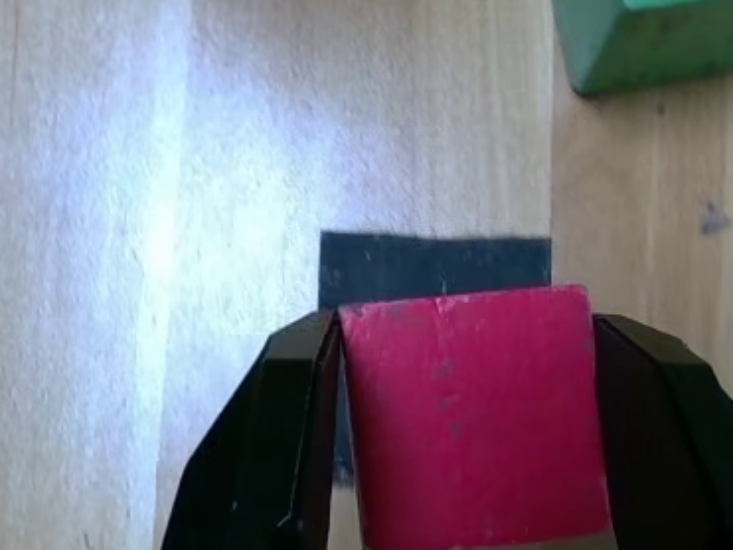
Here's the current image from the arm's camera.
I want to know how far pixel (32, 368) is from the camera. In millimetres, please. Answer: 167 millimetres
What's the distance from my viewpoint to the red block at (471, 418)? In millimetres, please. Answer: 117 millimetres
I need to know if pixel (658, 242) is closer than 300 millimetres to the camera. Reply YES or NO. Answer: YES
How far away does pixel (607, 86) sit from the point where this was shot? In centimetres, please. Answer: 16.5 centimetres
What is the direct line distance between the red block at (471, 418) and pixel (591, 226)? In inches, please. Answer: 2.6 inches
